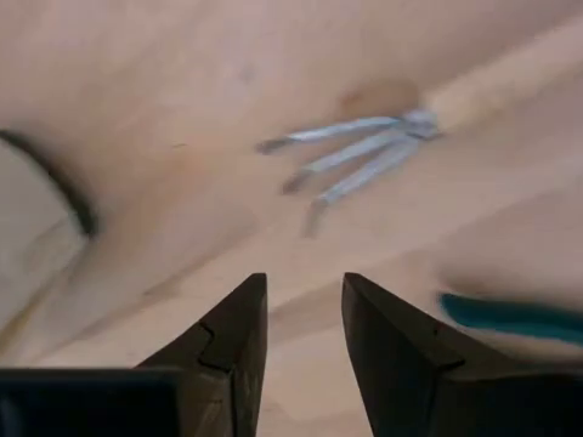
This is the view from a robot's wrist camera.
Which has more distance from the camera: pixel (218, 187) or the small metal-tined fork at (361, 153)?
pixel (218, 187)
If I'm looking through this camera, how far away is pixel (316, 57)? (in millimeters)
around 154 mm
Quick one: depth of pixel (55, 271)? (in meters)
around 0.188 m
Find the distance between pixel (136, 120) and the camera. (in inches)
around 7.4 in
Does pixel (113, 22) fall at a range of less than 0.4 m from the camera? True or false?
true
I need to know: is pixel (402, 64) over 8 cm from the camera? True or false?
true
